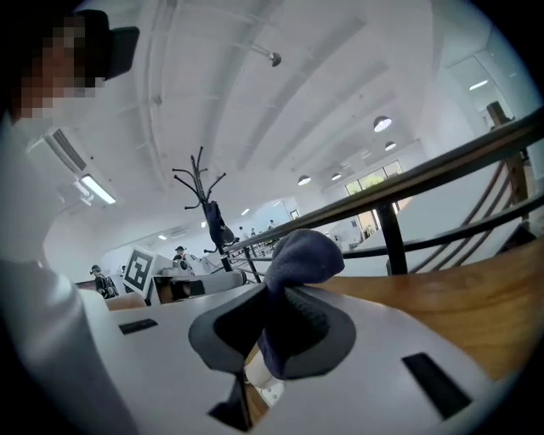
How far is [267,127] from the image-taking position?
373.2 centimetres

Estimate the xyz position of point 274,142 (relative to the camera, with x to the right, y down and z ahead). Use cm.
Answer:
(4.0, -307.1, 454.1)

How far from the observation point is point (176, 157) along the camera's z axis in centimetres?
305.7

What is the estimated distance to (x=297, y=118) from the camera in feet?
12.16

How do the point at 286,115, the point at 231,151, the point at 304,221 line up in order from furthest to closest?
the point at 231,151
the point at 286,115
the point at 304,221

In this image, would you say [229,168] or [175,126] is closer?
[175,126]

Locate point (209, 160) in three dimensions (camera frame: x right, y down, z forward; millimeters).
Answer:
(-2211, -2120, 3956)

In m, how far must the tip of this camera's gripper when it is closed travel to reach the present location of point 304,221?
0.54

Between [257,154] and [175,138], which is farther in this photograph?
[257,154]

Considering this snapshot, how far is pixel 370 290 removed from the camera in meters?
0.30

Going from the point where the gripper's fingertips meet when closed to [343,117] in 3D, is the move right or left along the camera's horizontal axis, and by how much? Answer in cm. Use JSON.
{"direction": "right", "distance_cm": 274.3}

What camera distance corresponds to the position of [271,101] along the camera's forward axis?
2.85 meters

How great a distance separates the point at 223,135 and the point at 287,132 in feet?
7.78

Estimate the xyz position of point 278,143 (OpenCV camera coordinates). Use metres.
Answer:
(0.211, -3.110, 4.657)

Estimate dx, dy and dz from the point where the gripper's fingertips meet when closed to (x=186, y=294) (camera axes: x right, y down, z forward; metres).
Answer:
(-0.119, 0.054, 0.044)

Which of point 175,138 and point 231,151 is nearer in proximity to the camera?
point 175,138

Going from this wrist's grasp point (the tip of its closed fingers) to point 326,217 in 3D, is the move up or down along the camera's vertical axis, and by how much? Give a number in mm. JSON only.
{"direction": "up", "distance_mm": 69}

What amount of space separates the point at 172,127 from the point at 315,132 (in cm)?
489.4

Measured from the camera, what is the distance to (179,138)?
260.5 cm

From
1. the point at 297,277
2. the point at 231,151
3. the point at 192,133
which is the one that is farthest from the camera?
the point at 231,151

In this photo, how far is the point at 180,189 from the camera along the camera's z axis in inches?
163.92

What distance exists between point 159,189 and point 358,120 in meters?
8.21

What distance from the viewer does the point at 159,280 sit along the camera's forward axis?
0.14m

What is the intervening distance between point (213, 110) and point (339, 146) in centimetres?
549.0

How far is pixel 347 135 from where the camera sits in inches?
180.88

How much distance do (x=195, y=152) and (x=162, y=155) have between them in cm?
96.3

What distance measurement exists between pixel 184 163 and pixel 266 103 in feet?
10.18
